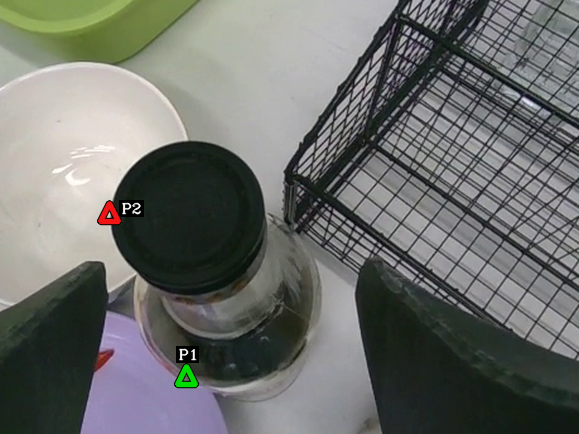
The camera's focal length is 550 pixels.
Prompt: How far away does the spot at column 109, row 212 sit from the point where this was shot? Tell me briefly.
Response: 360 millimetres from the camera.

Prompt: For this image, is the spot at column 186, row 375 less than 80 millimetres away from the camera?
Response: no

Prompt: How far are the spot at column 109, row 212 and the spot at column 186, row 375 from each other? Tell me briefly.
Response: I get 213 millimetres.

